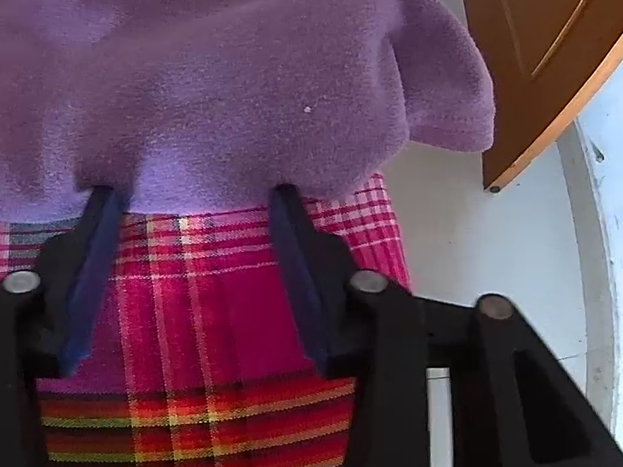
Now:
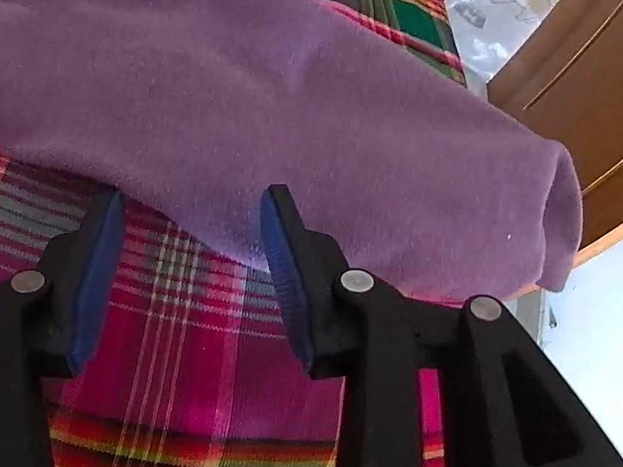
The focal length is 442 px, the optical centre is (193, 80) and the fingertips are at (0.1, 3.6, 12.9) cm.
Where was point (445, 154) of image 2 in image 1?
[208, 39]
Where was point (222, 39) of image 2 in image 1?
out of view
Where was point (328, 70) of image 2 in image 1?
[82, 3]
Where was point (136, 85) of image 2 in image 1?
out of view
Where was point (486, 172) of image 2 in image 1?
[254, 41]
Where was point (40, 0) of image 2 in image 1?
out of view
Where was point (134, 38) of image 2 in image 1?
out of view
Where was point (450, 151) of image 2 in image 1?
[216, 34]
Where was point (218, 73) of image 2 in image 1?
out of view
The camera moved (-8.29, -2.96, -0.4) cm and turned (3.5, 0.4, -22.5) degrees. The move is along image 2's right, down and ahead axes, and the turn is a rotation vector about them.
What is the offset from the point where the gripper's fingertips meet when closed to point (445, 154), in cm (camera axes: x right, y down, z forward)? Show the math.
In image 1: (208, 39)
Lens distortion: too large to triangulate
Estimated depth ≈ 14.5 cm
Right of the camera ≈ 9.4 cm
Down from the camera ≈ 2.8 cm
Offset = (right, down, depth) - fingertips = (9.4, 2.8, 14.5) - (0.1, 3.6, 12.9) = (9.3, -0.8, 1.6) cm
Between the fingers? no
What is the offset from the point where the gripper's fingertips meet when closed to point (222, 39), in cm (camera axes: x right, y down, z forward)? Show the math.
In image 1: out of view, so can't triangulate
Estimated depth ≈ 15.9 cm
Right of the camera = (x - centre x) × depth / focal length = (222 - 193) × 15.9 / 442 = 1.0 cm
Down from the camera = (y - centre y) × depth / focal length = (39 - 80) × 15.9 / 442 = -1.5 cm
Offset = (right, down, depth) - fingertips = (1.0, -1.5, 15.9) - (0.1, 3.6, 12.9) = (0.9, -5.1, 3.0) cm
Between the fingers? no
